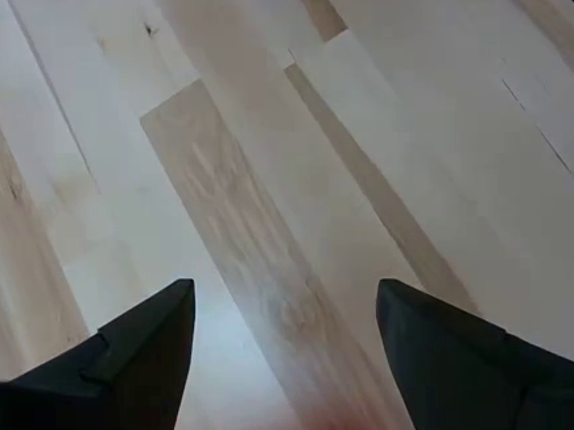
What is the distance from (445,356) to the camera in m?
0.078

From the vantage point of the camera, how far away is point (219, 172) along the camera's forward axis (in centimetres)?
24.5

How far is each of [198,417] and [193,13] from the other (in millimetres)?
238

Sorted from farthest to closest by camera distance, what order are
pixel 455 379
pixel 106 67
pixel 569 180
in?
1. pixel 106 67
2. pixel 569 180
3. pixel 455 379

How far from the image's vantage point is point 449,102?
0.764 feet

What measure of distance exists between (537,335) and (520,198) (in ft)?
0.217

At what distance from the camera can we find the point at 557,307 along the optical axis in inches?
8.32

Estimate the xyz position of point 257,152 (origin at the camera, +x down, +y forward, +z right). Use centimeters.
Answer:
(-3.6, 24.4, -1.7)

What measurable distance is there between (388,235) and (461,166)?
0.166 ft

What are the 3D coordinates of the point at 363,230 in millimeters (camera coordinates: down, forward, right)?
(8, 229, 39)

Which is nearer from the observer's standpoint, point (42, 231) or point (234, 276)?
point (234, 276)

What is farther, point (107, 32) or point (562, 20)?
point (107, 32)

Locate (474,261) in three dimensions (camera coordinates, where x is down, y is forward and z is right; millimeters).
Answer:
(23, 219, 92)

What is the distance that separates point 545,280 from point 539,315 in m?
0.017

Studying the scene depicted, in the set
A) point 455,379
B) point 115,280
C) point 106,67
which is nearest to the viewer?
point 455,379

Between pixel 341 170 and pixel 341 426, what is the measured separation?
132 mm

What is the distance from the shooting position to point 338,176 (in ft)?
0.772

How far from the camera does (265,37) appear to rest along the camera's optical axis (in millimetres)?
254

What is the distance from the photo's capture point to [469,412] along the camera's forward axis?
7.2 centimetres

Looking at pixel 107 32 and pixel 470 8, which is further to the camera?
pixel 107 32

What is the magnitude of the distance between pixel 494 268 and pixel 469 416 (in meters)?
0.162

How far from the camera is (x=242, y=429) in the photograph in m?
0.222

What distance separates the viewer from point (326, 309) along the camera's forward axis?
22.6cm
